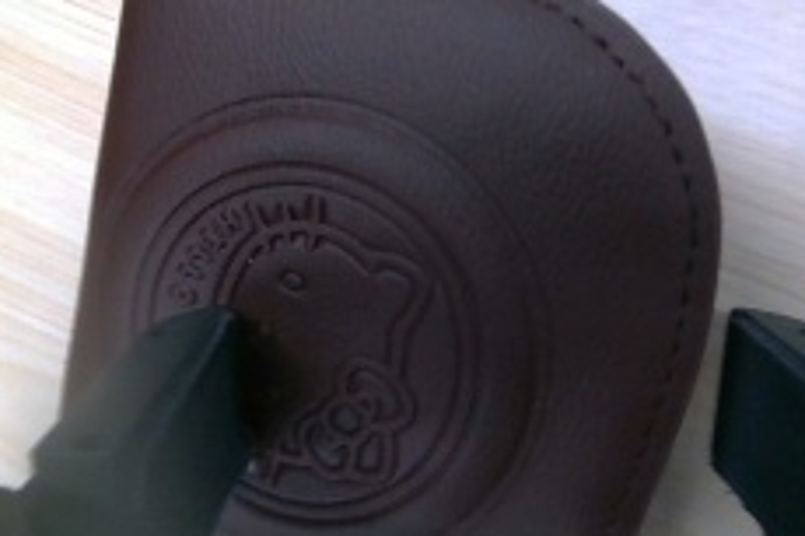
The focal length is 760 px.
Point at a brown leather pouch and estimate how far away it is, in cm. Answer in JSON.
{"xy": [407, 173], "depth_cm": 9.2}
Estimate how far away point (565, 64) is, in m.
0.09
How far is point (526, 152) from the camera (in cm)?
8.9
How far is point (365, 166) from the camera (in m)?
0.09
